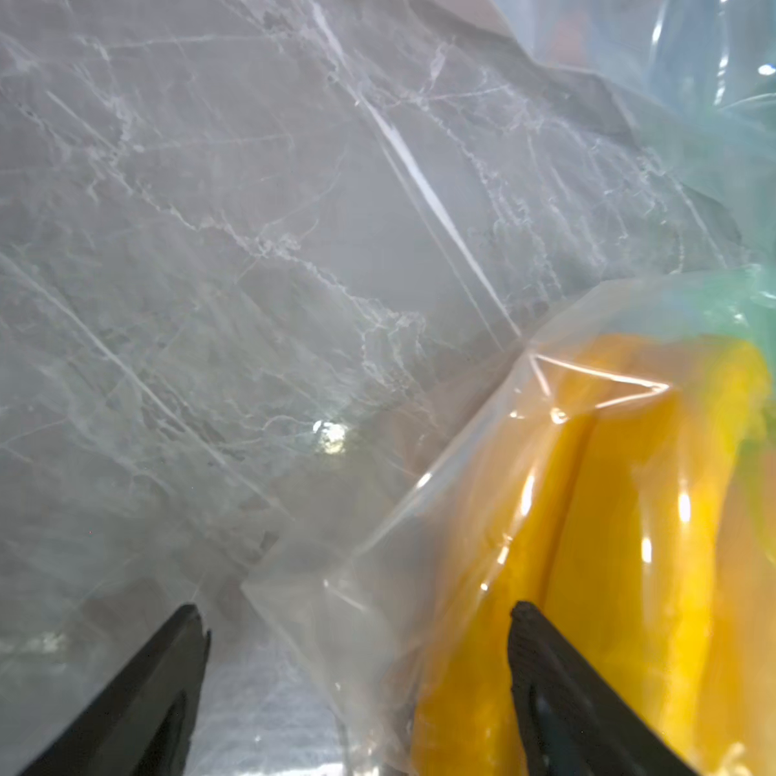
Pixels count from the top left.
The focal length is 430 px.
Operator: To bring the bananas near (625, 537) to the bag near (323, 590), is the motion to the right or to the left in the image?
Robot: left
Operator: With a forward move of 10 mm, do the fingertips end up short of where they'd be level with the bananas near (625, 537)?
Robot: Yes
